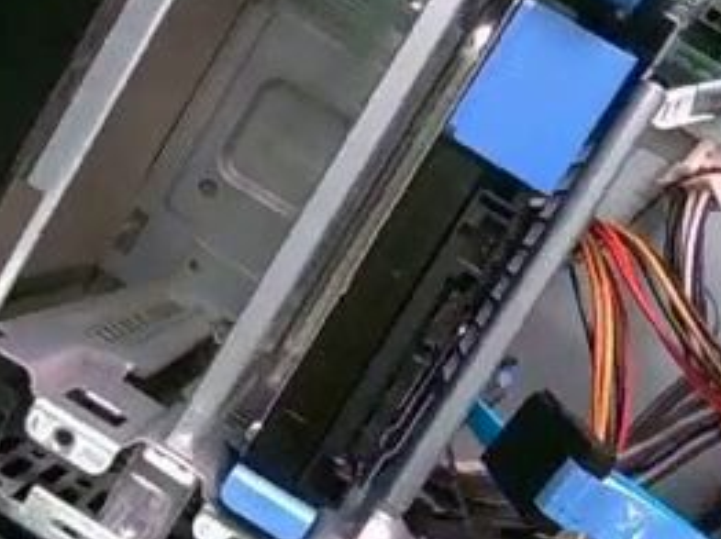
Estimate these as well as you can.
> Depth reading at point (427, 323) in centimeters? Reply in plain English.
Looks like 19.0 centimetres.
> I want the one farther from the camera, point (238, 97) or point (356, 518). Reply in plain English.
That's point (238, 97).
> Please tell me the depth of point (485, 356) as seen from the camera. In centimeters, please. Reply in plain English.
It's roughly 19.5 centimetres from the lens.
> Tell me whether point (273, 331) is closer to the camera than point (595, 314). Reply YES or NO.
YES
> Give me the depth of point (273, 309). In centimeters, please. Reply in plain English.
About 19.0 centimetres.
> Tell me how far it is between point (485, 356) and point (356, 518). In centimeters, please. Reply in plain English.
My estimate is 3.8 centimetres.
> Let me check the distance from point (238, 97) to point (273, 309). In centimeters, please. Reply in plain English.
approx 16.3 centimetres
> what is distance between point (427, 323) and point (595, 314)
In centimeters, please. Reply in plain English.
10.2 centimetres
